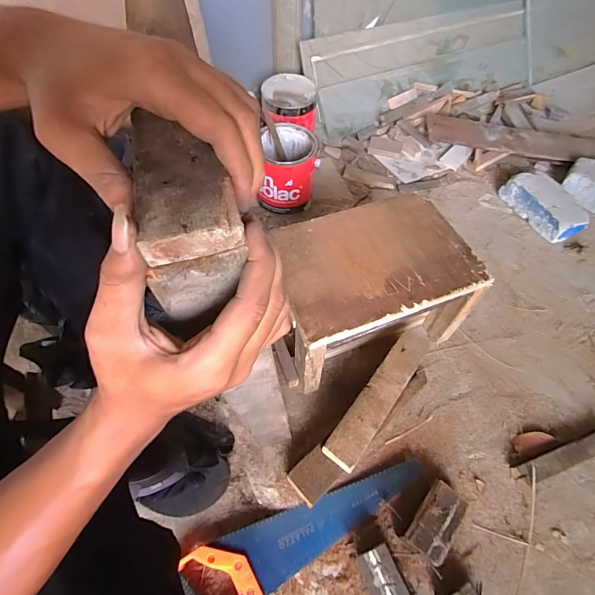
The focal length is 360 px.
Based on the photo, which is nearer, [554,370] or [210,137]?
[210,137]

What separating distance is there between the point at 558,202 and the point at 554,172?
0.704 ft

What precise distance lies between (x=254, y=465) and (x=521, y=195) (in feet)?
3.030

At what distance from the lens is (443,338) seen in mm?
723

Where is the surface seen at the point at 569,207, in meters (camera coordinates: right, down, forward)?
(0.682, -0.224, 0.889)

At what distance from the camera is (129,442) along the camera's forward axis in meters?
0.227

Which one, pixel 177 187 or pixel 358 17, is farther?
pixel 358 17

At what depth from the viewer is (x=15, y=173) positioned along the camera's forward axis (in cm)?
54.1

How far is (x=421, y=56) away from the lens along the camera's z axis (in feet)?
3.730

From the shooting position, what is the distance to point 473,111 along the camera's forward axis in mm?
1202

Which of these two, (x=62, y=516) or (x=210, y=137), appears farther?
(x=62, y=516)

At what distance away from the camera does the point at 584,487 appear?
0.596 metres

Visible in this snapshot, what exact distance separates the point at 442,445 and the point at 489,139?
910 mm

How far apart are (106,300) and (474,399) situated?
0.687m

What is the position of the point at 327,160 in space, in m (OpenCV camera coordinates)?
(0.088, -0.397, 1.050)

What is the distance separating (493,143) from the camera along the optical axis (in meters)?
1.058

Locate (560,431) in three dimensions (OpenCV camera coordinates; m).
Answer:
(0.481, 0.246, 0.644)

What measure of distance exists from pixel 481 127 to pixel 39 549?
4.303 ft

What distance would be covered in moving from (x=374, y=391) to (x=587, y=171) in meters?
0.908

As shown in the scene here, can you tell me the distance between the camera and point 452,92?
3.884ft

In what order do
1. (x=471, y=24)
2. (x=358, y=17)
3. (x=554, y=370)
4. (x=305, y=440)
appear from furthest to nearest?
(x=471, y=24)
(x=358, y=17)
(x=554, y=370)
(x=305, y=440)

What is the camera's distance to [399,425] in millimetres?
650

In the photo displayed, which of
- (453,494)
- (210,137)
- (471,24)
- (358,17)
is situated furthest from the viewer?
(471,24)
